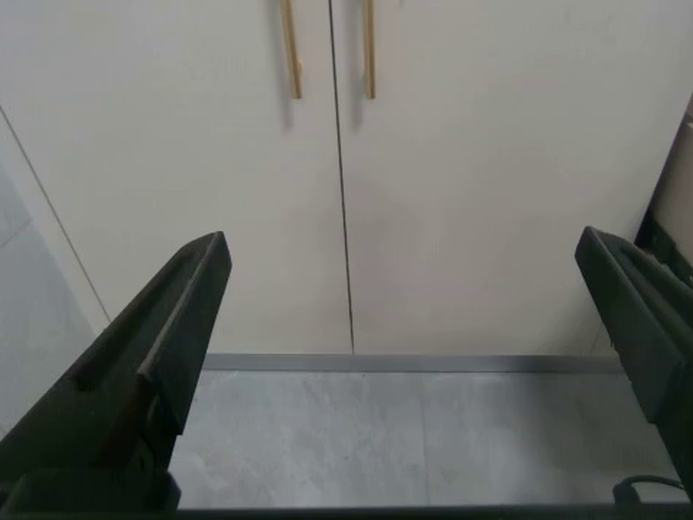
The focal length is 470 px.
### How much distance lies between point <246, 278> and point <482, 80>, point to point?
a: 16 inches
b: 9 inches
a: 16 inches

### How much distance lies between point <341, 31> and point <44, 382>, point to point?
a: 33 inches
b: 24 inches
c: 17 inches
b: 24 inches

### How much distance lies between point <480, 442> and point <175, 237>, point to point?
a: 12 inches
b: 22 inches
b: 22 inches

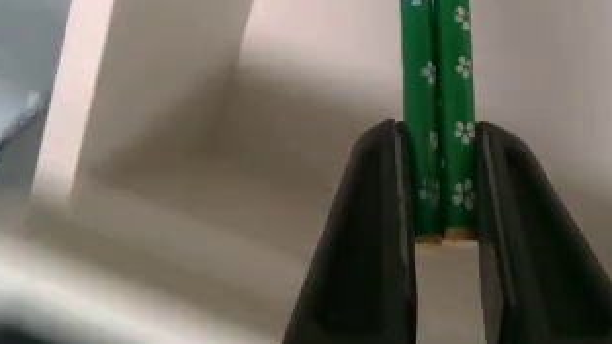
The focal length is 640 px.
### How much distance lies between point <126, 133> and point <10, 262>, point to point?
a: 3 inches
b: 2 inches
a: 3 inches

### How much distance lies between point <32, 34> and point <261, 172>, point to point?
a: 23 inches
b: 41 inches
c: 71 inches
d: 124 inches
a: 23 inches

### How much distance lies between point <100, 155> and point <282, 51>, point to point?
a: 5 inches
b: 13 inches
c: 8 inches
a: 5 inches

